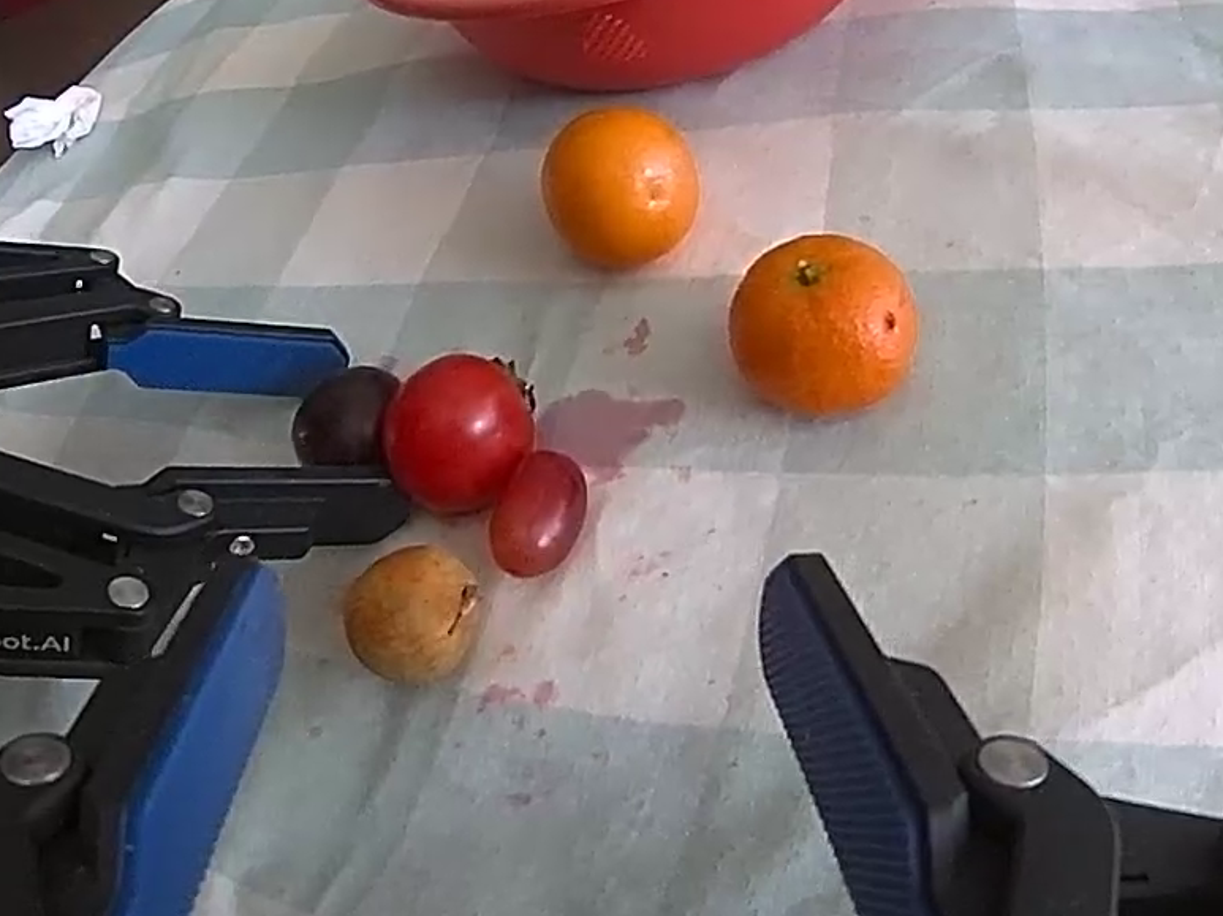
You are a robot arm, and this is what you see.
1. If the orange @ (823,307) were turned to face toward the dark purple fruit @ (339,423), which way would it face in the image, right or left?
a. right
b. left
b
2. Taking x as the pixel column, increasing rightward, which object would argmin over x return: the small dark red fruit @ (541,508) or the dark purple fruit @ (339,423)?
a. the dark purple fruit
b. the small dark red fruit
a
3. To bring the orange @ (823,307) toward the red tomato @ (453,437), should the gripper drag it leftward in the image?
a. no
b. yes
b
